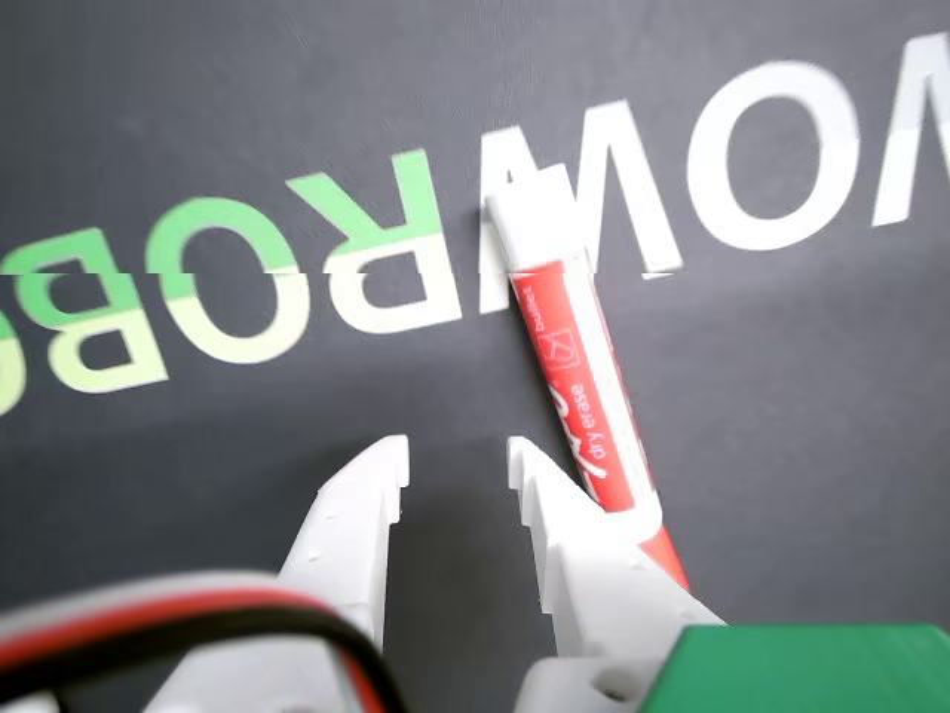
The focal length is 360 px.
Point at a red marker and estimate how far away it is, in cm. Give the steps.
Pixel: (532, 211)
Edges: (524, 180), (631, 527)
Span in pixels = sqrt((631 - 524)^2 + (527 - 180)^2) = 363 px
Real span: about 9.5 cm
Depth = focal length * real span / span in pixels = 360 * 9.5 / 363 = 9.4 cm
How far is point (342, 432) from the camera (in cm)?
11.1
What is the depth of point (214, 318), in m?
0.105
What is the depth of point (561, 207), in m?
0.087
